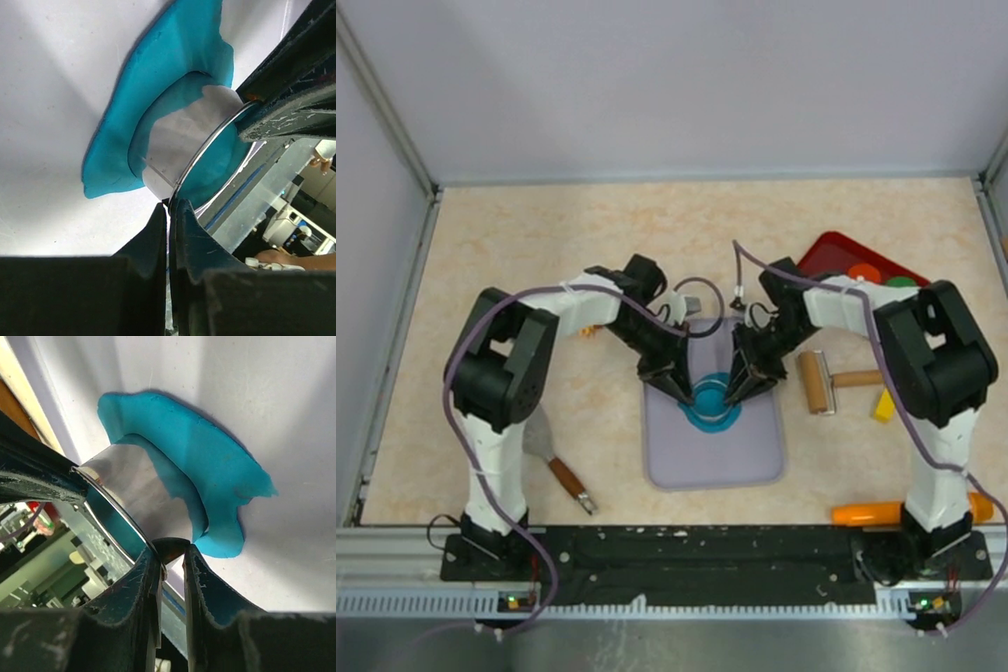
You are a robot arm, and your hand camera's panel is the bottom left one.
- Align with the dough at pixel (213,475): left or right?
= right
